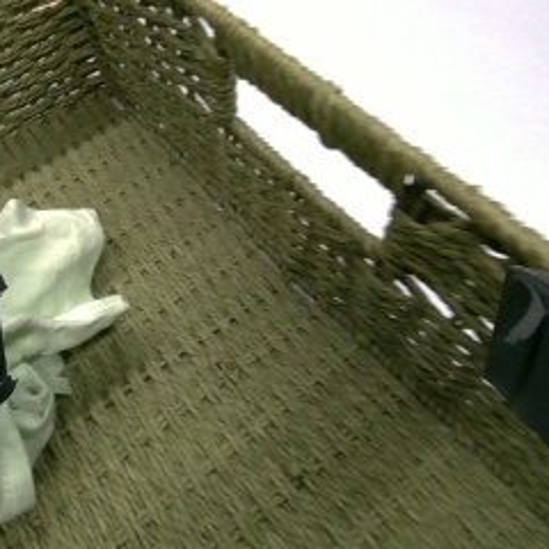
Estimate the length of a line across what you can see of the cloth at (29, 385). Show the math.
True size ≈ 12.8 cm
Endpoints: (3, 520), (63, 210)
Apparent size = √((63 - 3)² + (520 - 210)²) = 316 px
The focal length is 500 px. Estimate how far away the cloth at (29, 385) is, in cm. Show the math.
Distance = focal length × true size / apparent size = 500 × 12.8 / 316 = 20.3 cm
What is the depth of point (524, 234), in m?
0.112
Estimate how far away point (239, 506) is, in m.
0.191
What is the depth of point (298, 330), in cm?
22.7
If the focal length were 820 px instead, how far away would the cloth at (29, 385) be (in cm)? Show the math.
Distance = focal length × true size / apparent size = 820 × 12.8 / 316 = 33.2 cm
